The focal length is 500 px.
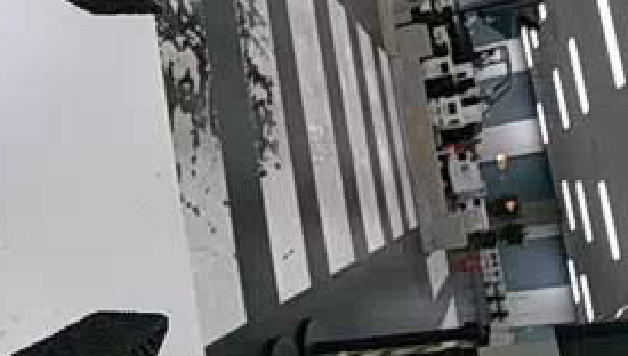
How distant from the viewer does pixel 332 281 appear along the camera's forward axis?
10.208 ft

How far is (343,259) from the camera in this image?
11.040ft

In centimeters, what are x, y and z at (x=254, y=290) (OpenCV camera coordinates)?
(-25.4, 49.3, 221.7)

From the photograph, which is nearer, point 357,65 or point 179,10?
point 179,10

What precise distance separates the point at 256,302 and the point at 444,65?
24.635 ft

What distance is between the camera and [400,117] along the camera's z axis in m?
6.484

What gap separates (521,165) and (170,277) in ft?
44.494

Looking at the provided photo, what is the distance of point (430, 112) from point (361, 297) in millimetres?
5861

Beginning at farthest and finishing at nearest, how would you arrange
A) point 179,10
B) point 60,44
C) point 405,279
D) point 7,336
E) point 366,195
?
1. point 405,279
2. point 366,195
3. point 179,10
4. point 60,44
5. point 7,336

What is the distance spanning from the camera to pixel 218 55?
7.412 feet

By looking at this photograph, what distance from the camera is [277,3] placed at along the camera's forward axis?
10.000 ft

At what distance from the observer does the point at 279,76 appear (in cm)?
287.8

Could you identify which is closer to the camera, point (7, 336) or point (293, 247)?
point (7, 336)

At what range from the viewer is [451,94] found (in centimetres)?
888.9

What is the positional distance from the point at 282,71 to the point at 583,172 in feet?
25.407

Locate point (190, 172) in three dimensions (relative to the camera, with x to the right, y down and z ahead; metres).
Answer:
(-0.463, -0.024, 1.925)

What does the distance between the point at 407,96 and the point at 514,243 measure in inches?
314.96

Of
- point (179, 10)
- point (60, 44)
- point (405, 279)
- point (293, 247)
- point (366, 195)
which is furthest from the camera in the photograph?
point (405, 279)

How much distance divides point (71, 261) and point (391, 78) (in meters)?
6.216

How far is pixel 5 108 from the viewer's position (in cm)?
39.8

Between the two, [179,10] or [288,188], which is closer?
[179,10]

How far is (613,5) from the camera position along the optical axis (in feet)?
17.232

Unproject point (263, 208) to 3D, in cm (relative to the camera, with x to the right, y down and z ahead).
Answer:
(-23.6, 14.6, 242.2)
